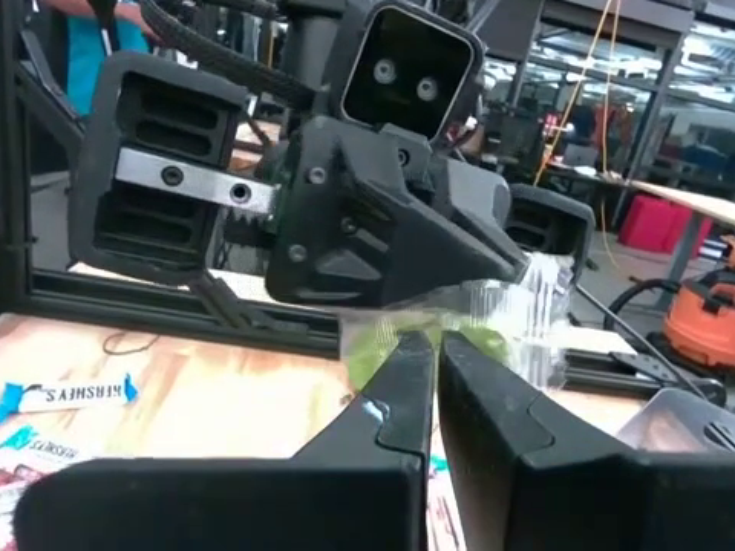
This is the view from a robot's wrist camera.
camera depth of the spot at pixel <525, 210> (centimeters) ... 20
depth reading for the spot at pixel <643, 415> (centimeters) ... 39
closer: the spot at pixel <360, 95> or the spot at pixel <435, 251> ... spot at pixel <435, 251>
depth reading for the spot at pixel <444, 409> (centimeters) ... 9
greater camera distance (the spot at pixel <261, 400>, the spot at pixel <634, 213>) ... spot at pixel <634, 213>
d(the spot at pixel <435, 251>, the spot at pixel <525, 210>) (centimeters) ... 10
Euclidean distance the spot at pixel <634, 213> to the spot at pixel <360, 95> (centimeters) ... 489
